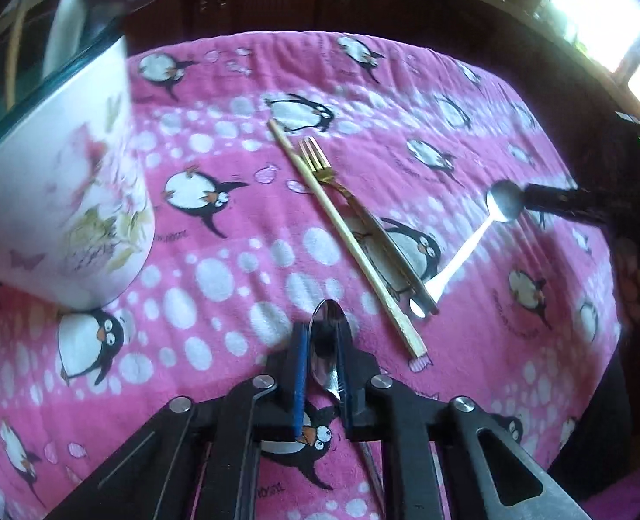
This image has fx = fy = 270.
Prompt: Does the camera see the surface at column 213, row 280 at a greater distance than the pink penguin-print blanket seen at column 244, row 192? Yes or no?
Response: no

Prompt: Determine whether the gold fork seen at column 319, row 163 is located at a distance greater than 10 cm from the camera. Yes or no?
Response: yes

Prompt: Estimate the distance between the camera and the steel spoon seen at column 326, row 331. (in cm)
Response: approx. 11.7 cm

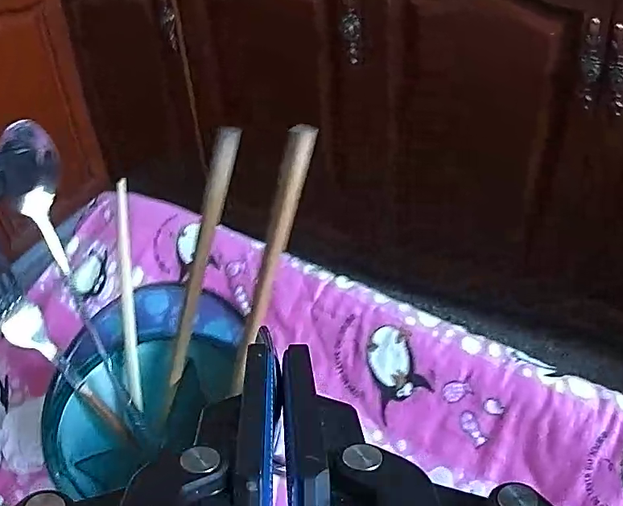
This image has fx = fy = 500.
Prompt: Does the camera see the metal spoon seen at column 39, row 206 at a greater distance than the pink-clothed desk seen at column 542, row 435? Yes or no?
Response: no

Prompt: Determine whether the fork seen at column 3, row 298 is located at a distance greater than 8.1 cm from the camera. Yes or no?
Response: yes

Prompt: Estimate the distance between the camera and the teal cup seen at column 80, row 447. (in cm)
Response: approx. 22.2 cm

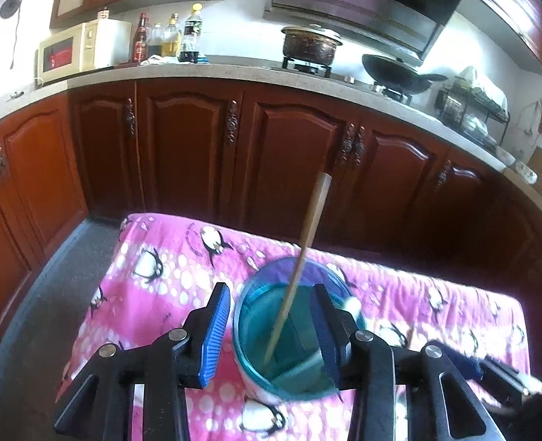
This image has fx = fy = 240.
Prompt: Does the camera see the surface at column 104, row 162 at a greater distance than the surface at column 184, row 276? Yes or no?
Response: yes

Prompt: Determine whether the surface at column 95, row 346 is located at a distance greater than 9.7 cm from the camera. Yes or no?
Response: yes

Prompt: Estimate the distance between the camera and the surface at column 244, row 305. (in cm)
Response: approx. 18.7 cm

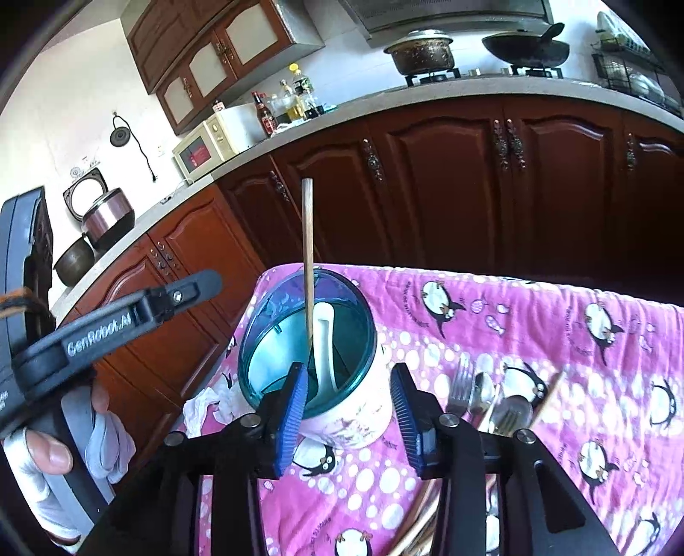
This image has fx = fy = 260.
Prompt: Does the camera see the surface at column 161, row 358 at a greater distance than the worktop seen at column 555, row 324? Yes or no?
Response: yes

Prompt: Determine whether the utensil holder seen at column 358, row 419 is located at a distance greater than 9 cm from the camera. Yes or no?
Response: yes

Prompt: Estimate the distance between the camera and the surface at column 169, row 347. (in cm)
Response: approx. 92.7 cm

